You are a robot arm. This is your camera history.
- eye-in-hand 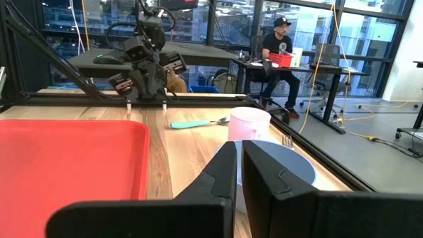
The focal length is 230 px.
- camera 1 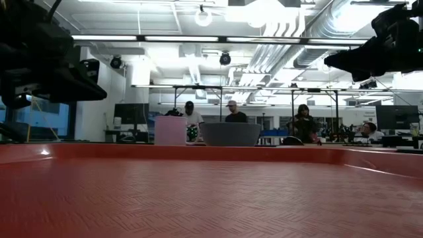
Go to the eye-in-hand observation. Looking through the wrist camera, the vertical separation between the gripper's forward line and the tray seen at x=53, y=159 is 6.4 in down.
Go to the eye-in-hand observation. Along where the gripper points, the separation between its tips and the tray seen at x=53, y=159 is 9.6 in.
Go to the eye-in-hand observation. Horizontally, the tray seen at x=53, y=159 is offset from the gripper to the left.
